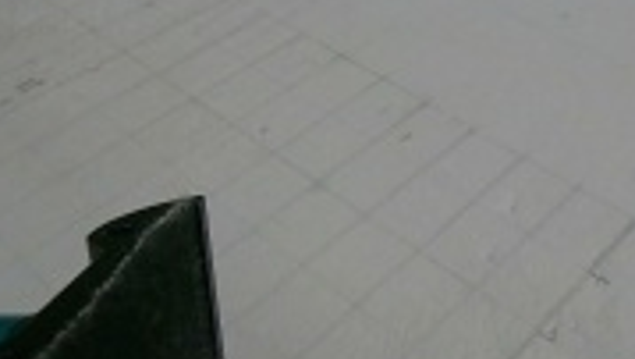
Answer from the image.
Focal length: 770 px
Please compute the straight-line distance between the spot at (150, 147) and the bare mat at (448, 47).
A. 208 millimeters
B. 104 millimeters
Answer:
B. 104 millimeters
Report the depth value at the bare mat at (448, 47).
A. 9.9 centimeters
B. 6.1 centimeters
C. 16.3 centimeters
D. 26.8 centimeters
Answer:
D. 26.8 centimeters
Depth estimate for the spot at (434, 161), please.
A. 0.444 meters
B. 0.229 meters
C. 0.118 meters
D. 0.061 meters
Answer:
B. 0.229 meters
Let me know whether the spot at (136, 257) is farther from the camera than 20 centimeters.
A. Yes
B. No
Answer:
B. No
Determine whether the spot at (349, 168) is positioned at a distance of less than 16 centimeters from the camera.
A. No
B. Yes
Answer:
A. No
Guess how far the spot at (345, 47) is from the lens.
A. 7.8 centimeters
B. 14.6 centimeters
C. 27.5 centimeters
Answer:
C. 27.5 centimeters
